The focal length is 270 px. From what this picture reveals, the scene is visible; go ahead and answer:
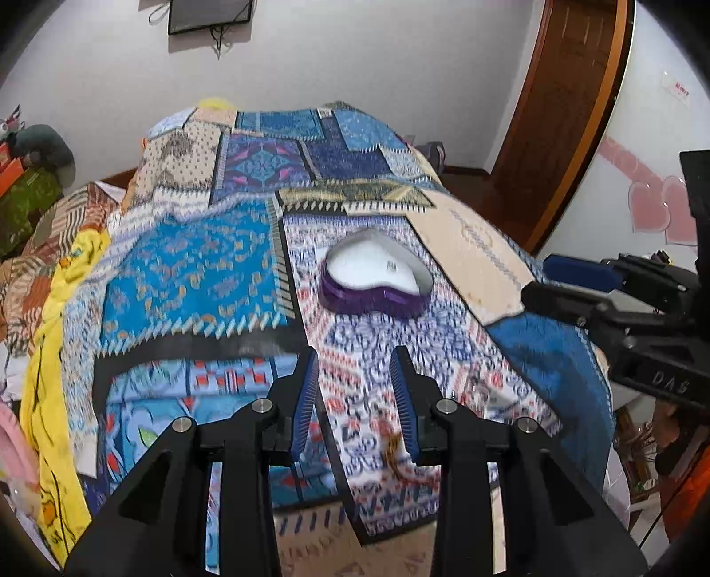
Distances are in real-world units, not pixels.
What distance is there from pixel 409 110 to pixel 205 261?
65.76 inches

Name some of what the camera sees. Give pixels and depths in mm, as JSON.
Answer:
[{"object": "heart-shaped box", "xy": [375, 279], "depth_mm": 231}, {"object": "patchwork bedspread", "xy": [191, 270], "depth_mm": 242}]

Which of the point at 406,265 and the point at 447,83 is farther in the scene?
the point at 447,83

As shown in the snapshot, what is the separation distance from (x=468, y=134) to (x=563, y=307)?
2.10 m

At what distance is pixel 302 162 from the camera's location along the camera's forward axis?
54.6 centimetres

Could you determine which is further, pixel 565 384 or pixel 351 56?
pixel 351 56

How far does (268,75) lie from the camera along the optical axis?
1009mm

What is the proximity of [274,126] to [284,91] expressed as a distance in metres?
0.73

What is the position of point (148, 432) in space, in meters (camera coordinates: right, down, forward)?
(-0.144, 0.102, 0.127)

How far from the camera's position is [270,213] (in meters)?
0.33

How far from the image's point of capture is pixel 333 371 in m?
0.20

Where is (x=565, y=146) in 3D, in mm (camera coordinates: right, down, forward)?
(1360, -908, 1205)

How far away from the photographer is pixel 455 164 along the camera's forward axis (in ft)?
6.25

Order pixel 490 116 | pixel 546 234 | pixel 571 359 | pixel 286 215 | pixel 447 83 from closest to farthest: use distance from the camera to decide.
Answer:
pixel 571 359, pixel 286 215, pixel 546 234, pixel 447 83, pixel 490 116

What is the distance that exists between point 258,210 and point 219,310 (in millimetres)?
183

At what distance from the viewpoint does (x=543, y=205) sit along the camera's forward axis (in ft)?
4.99

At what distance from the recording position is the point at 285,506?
12.9 cm

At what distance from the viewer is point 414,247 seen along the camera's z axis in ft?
1.06
